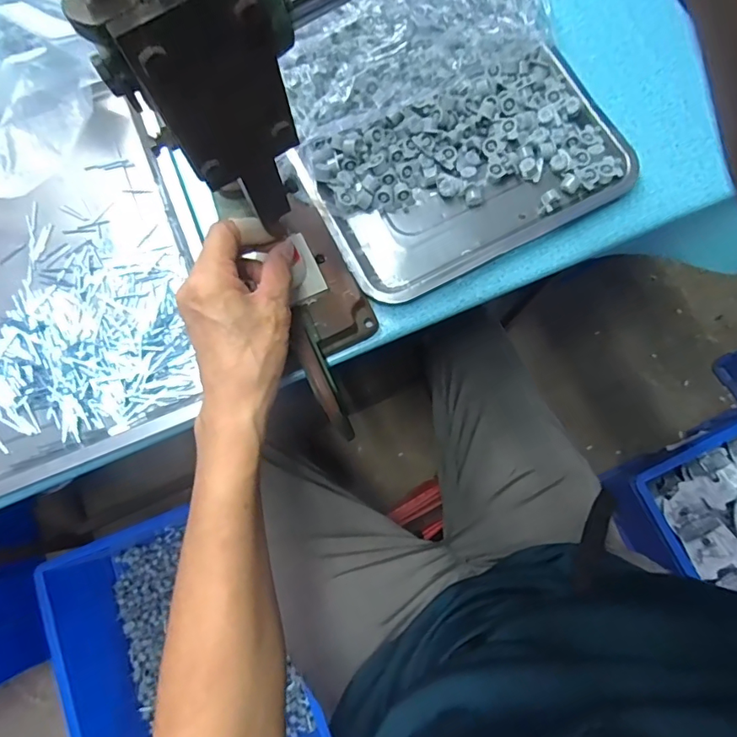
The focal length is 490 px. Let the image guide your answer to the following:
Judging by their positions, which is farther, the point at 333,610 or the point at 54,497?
the point at 54,497

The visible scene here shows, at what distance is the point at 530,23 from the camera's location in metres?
0.46

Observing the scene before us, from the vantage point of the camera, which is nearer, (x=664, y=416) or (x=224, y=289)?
(x=224, y=289)

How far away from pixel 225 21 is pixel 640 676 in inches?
13.63

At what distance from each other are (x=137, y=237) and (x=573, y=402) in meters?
1.00

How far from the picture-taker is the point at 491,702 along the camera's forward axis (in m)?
0.31

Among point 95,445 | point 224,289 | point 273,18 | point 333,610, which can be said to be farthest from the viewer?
point 333,610

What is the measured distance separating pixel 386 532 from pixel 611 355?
0.82m

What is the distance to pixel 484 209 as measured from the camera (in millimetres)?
467

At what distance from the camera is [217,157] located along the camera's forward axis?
9.52 inches

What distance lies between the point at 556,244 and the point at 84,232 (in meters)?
0.45

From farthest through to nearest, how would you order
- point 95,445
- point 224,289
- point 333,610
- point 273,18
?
point 333,610 → point 95,445 → point 224,289 → point 273,18

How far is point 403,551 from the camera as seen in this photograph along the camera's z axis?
545mm

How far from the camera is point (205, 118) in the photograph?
22.0 centimetres

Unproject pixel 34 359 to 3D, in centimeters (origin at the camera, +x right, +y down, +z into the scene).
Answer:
(-29.3, -0.8, 43.2)

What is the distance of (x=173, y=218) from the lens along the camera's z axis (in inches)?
18.75

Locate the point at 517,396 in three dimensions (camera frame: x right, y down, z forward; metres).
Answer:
(0.184, 0.035, 0.610)

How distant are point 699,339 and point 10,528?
157.6 cm

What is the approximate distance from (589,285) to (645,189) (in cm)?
73.3

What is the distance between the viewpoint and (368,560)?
53.6 cm

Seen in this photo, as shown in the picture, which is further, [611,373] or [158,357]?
[611,373]

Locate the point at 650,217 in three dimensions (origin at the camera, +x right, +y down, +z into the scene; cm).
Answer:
(26.1, -14.0, 45.5)

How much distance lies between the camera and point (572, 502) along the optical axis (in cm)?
53.0
